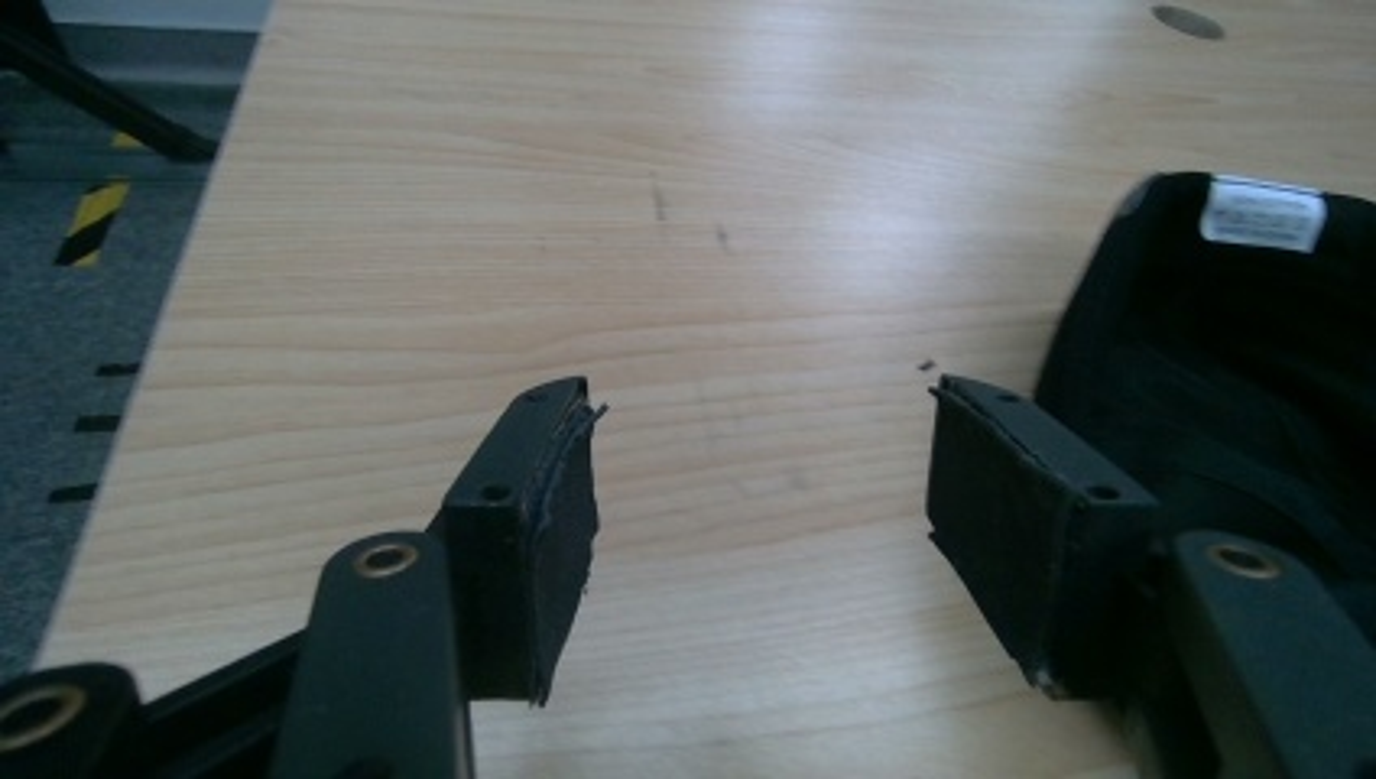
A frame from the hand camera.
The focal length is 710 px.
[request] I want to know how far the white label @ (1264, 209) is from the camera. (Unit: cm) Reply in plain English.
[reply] The depth of the white label @ (1264, 209) is 21.2 centimeters.
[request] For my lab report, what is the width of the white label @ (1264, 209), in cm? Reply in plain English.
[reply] In reality, the white label @ (1264, 209) is 1.8 centimeters wide.
